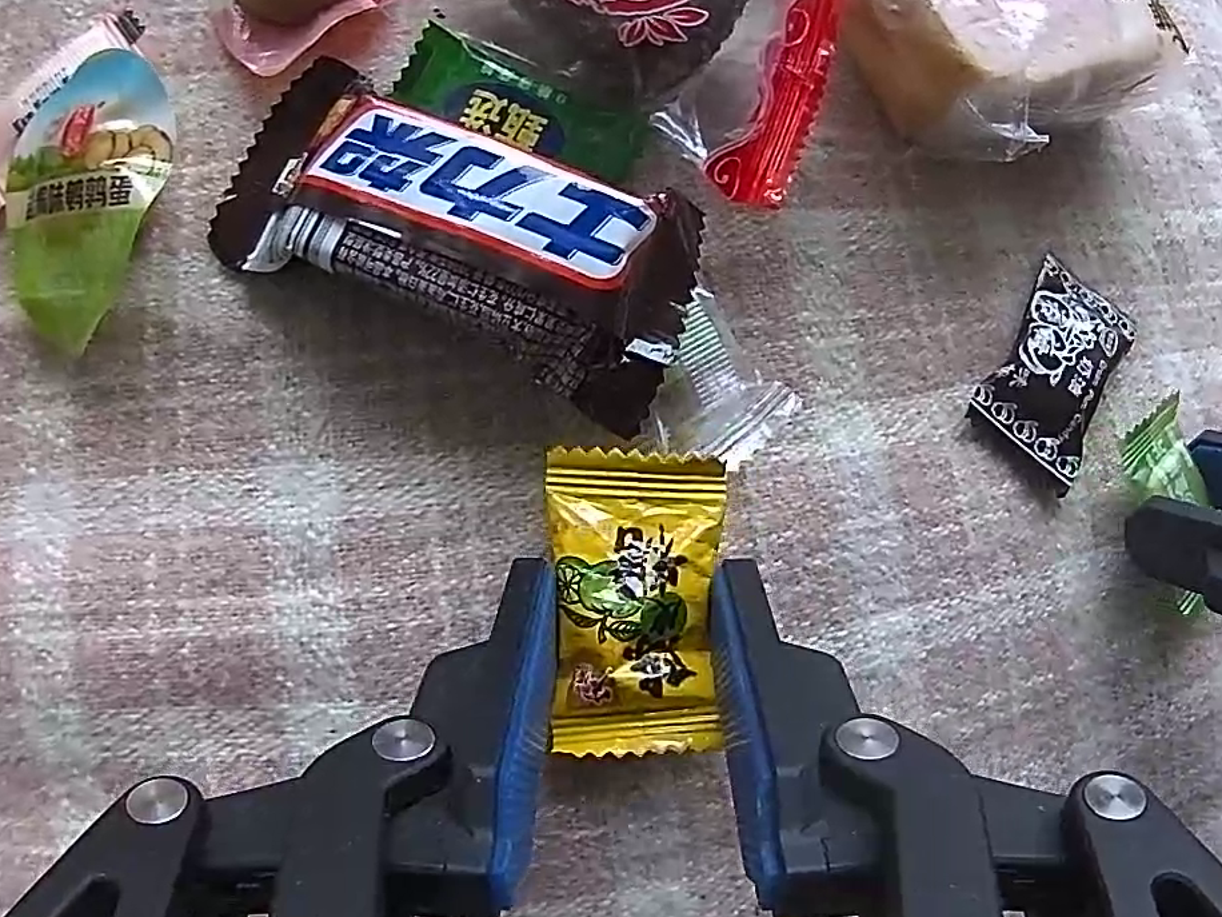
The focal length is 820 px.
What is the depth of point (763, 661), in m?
0.093
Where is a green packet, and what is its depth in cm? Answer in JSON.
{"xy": [475, 84], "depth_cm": 14.1}
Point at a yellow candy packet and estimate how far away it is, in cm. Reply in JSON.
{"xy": [638, 523], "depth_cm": 12.0}
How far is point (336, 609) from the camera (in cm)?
11.9
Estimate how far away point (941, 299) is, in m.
0.159
